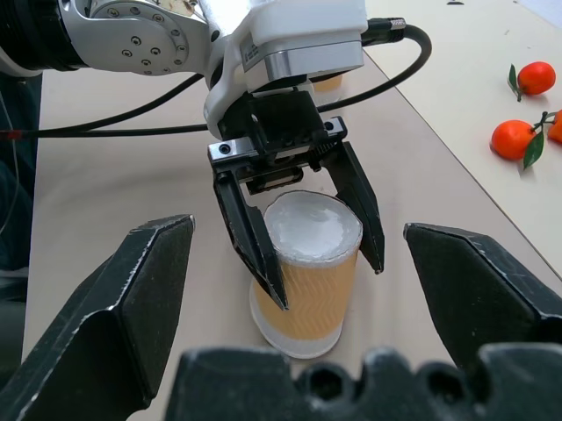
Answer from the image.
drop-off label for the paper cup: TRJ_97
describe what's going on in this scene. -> a white robot arm with a black gripper reaches in from the top and holds an upside-down tan and white paper cup on a pale table. the black jaws of the camera's own gripper show at the bottom and sides. some small orange fruits with green leaves sit at the upper right.
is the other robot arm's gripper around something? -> yes, a paper cup
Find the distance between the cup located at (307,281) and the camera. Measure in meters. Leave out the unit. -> 0.173
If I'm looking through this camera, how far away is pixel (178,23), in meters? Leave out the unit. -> 0.217
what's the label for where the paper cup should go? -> TRJ_97
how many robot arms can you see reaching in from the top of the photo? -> one
